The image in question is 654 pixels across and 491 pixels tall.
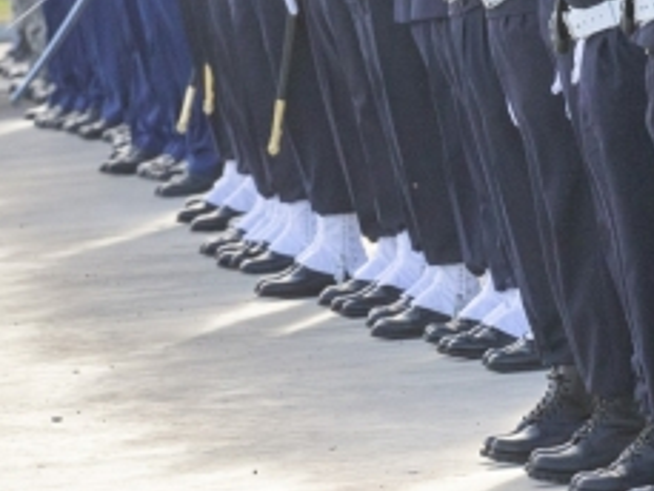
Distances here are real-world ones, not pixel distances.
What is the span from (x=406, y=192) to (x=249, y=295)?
1.94 m

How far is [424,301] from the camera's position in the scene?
17.0m

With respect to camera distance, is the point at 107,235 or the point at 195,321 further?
the point at 107,235

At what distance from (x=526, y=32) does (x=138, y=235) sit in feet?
30.2

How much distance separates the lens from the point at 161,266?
20.8 m

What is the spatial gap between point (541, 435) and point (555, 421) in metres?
0.08

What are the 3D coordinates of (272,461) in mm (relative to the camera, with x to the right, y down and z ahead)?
(-127, 505, 13689)

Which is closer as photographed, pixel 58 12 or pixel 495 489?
pixel 495 489

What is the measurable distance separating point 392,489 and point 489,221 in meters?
3.40

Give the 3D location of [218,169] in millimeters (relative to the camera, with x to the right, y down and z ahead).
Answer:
(-458, -319, 24670)

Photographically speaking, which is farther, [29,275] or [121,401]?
[29,275]

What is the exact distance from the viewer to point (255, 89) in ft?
67.8

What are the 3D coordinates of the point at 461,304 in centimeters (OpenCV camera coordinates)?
(39, 17, 1681)

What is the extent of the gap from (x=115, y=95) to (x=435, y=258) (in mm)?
12291

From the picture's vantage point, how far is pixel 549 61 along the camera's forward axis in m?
13.3

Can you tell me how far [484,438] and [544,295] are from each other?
0.42m

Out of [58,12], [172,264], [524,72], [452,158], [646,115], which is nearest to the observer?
[646,115]

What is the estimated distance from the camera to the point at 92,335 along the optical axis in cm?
1800

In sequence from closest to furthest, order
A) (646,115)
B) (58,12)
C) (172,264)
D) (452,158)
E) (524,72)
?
(646,115) → (524,72) → (452,158) → (172,264) → (58,12)

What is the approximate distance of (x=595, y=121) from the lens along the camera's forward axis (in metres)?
11.6

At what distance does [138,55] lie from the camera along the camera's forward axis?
26.9 meters

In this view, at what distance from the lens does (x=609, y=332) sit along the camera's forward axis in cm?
1268

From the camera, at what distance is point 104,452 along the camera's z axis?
14.3m
